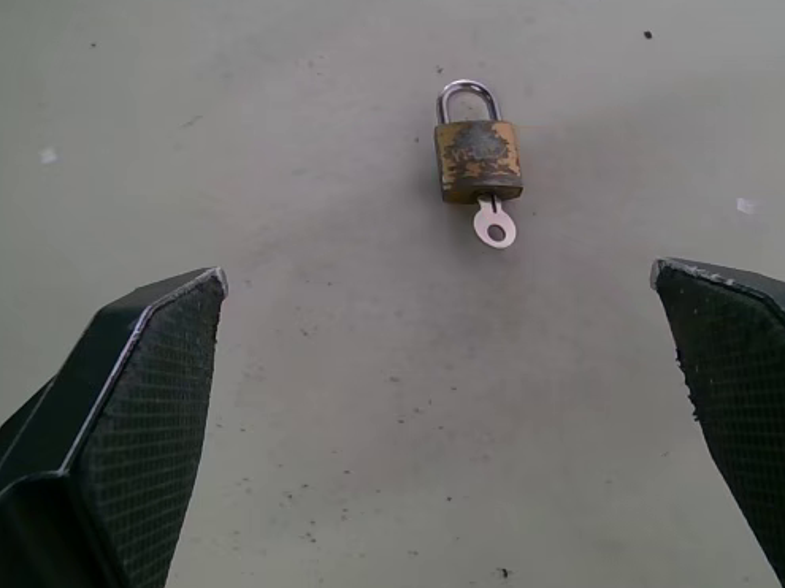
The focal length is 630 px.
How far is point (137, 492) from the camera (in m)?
0.067
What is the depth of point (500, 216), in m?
0.185
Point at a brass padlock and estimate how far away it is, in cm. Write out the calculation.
Location: (476, 151)
Edge pixels: (440, 169), (517, 158)
Apparent span = √((517 - 440)² + (169 - 158)²) = 78 px
True span ≈ 2.4 cm
Distance from the camera = focal length × true span / apparent span = 630 × 2.4 / 78 = 19.4 cm
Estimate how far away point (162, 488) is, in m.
0.073
